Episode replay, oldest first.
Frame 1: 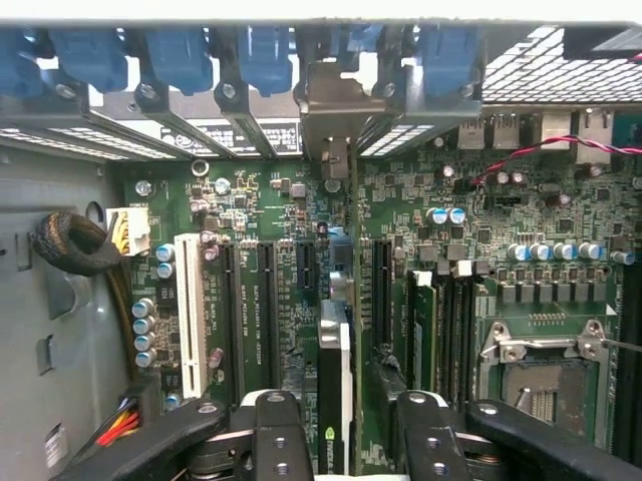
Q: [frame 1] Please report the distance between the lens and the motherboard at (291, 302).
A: 218 mm.
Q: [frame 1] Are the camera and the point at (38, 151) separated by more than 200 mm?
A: No.
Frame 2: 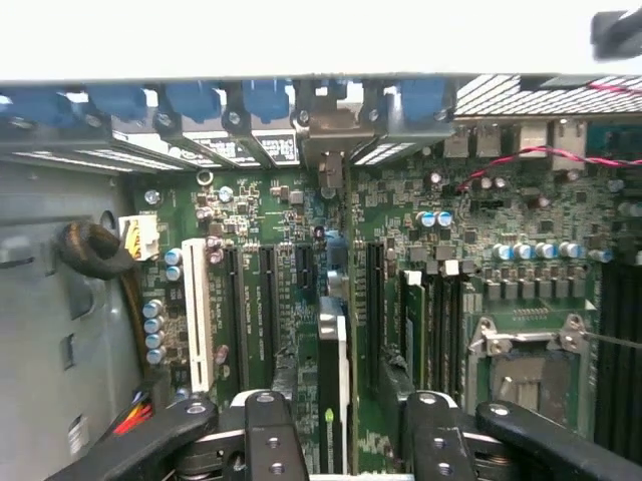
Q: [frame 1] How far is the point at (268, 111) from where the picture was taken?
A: 208 mm.
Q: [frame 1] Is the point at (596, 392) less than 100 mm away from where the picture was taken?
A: No.
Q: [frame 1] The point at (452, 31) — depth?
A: Roughly 85 mm.
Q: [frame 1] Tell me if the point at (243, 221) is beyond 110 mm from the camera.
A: Yes.
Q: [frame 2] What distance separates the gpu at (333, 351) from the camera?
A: About 163 mm from the camera.
